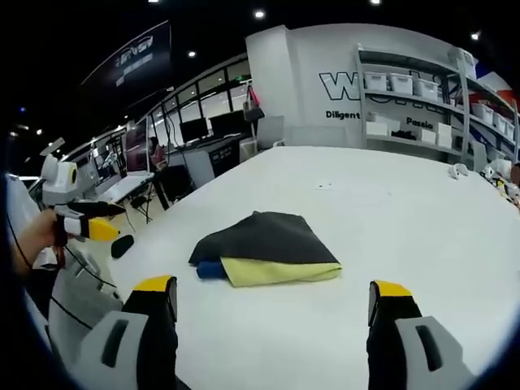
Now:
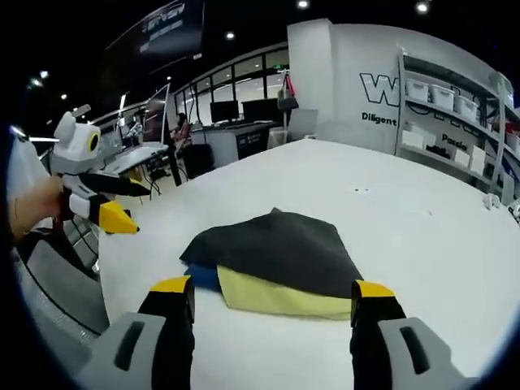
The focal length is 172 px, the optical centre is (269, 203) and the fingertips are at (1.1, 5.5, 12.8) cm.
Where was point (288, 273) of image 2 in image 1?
[274, 253]
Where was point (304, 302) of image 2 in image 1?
[288, 271]
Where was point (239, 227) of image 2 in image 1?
[230, 229]
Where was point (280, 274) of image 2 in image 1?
[269, 254]
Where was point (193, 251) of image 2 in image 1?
[198, 254]
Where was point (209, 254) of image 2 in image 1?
[212, 252]
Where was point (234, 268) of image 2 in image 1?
[235, 256]
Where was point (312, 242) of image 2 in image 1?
[286, 230]
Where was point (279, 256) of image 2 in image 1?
[264, 242]
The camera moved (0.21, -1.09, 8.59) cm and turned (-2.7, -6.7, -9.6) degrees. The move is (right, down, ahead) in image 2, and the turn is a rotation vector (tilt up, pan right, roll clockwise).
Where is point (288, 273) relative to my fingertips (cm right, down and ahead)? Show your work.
Match in image 1: (274, 253)
Lens distortion: too large to triangulate
Depth ≈ 18.1 cm
Right of the camera ≈ 2.1 cm
Down from the camera ≈ 7.9 cm
From the fingertips = (right, down, depth) - fingertips = (2.1, 7.9, 18.1) - (1.1, 5.5, 12.8) = (1.0, 2.4, 5.3) cm
If I closed now, would that point be between the fingertips? no
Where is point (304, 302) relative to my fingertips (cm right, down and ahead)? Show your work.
Match in image 1: (288, 271)
Lens distortion: too large to triangulate
Depth ≈ 16.5 cm
Right of the camera ≈ 3.8 cm
Down from the camera ≈ 11.0 cm
From the fingertips = (right, down, depth) - fingertips = (3.8, 11.0, 16.5) - (1.1, 5.5, 12.8) = (2.7, 5.5, 3.7) cm
If I closed now, would that point be between the fingertips? no
